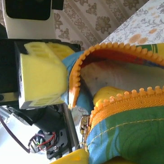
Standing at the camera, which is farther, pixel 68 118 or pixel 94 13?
pixel 94 13

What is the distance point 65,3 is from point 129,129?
659 millimetres

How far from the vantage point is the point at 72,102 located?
108 millimetres

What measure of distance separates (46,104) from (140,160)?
8.3 cm

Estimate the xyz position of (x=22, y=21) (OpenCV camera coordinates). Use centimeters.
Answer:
(-5.6, -5.6, 16.8)

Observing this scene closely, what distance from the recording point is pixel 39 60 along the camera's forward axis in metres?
0.12

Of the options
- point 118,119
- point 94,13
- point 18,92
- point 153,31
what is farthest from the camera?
point 94,13

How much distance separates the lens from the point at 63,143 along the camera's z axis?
411mm

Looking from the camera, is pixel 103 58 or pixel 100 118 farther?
pixel 103 58

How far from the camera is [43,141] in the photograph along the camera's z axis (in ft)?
1.52

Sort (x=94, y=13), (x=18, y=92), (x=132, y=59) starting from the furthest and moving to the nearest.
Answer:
1. (x=94, y=13)
2. (x=18, y=92)
3. (x=132, y=59)

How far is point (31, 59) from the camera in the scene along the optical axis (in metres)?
0.12

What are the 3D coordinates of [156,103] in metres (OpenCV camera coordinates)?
(0.032, 0.009, 0.074)

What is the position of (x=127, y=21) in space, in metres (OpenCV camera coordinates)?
(0.160, -0.212, 0.622)

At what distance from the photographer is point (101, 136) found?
73 millimetres

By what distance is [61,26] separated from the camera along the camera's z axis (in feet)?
2.24

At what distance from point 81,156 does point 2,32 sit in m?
0.22

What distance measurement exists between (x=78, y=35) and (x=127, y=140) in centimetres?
67.7

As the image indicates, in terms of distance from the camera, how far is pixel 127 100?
0.08m

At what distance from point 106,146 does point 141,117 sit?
19mm

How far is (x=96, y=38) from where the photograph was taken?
2.398ft

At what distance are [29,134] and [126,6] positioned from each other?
59.7 cm

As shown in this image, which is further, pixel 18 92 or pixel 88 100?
pixel 18 92
